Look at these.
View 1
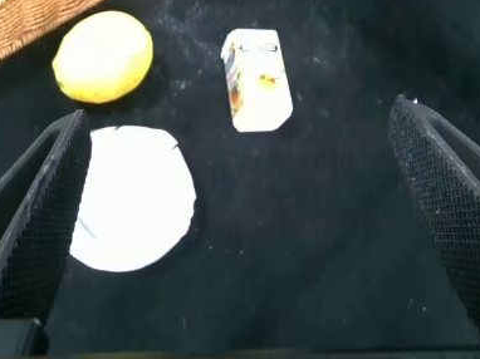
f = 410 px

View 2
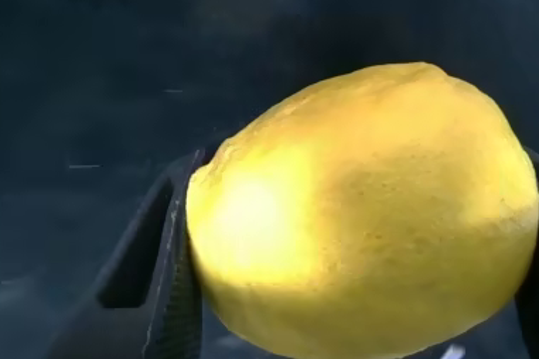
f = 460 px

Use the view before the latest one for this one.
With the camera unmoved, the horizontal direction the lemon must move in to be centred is right.
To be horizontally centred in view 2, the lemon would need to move left.
